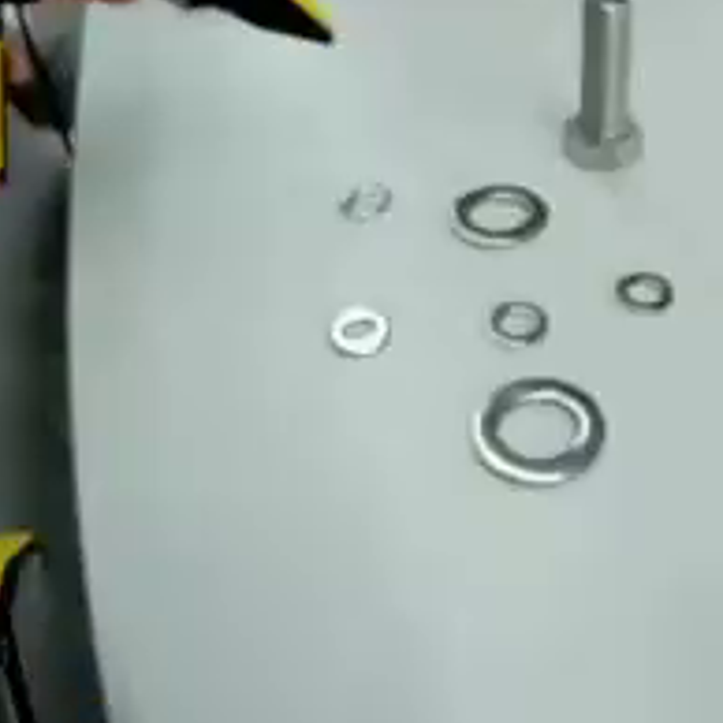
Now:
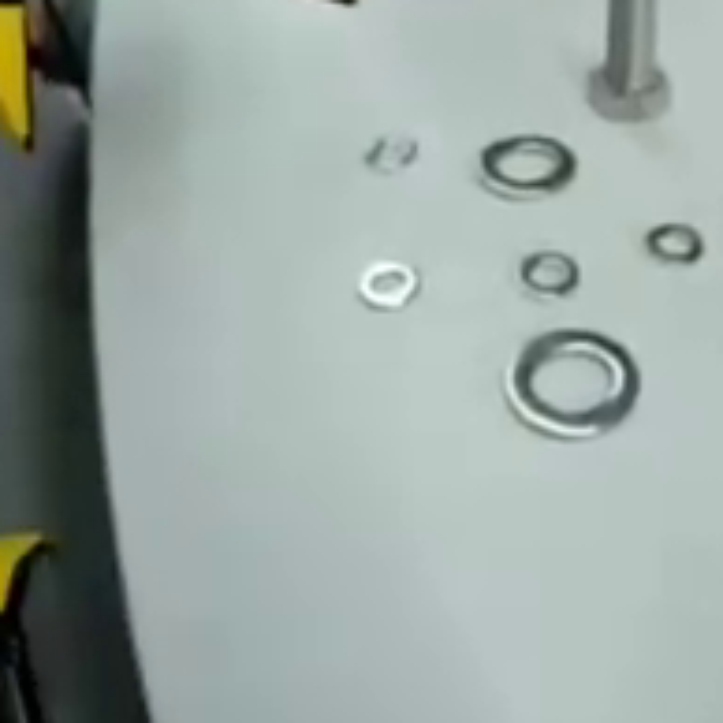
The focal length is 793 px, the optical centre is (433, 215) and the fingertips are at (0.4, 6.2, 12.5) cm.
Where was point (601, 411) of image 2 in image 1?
[568, 458]
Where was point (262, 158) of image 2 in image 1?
[239, 204]
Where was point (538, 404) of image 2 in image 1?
[505, 451]
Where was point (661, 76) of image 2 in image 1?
[633, 125]
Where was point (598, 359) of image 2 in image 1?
[564, 407]
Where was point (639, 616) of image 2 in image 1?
[606, 659]
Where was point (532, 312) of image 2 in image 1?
[501, 360]
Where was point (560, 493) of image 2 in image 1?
[533, 538]
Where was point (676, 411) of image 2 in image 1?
[646, 457]
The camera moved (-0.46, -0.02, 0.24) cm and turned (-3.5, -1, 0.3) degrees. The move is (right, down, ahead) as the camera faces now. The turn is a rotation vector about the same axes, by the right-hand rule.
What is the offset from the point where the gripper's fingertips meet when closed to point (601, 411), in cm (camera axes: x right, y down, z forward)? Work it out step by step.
Same point in image 1: (568, 458)
Lens distortion: small
Without the rotation = (568, 458) rotated by (3.5, 1, -0.3) degrees = (581, 406)
Disparity in x = 581 - 601 = -20 px
Pixels from centre = 581 - 433 = 148 px
Depth = (focal length * move right - pixels from centre * move ahead) / disparity = (793 * (-0.46) - 148 * 0.24) / (-20) = (-364.78 - 35.52) / (-20) = -400.3 / (-20) = 20.0 cm
Right of the camera ~ 4.4 cm
Down from the camera ~ 5.1 cm
Offset = (right, down, depth) - fingertips = (4.4, 5.1, 20.0) - (0.4, 6.2, 12.5) = (4.0, -1.1, 7.5) cm
Would the fingertips close on that exact spot? no
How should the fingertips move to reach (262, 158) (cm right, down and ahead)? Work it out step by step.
Same point in image 1: (239, 204)
Lens distortion: small
Without the rotation = (239, 204) rotated by (3.5, 1, -0.3) degrees = (253, 157)
Disparity in x = 253 - 262 = -9 px, too small to triangulate
Depth by eye ~ 30.9 cm
Right of the camera ~ -6.8 cm
Down from the camera ~ -2.3 cm
Offset = (right, down, depth) - fingertips = (-6.8, -2.3, 30.9) - (0.4, 6.2, 12.5) = (-7.2, -8.5, 18.4) cm
Would the fingertips close on that exact spot? no
